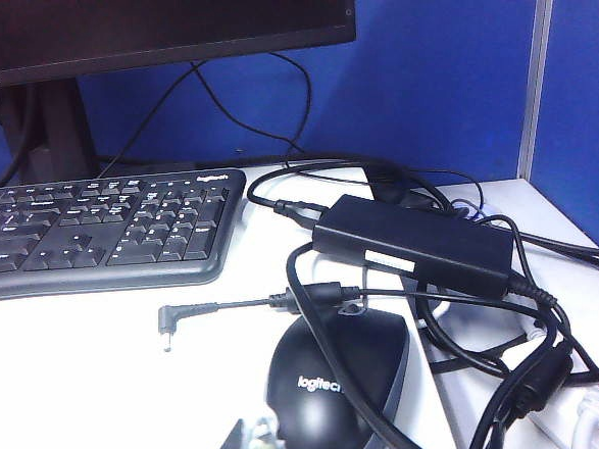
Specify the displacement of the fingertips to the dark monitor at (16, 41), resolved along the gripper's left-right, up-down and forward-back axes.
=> 22.0 cm left, 2.5 cm up, 33.6 cm forward
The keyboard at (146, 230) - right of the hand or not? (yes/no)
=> no
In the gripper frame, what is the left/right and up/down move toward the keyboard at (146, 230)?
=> 11.4 cm left, 10.3 cm down
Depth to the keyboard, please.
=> 37.1 cm
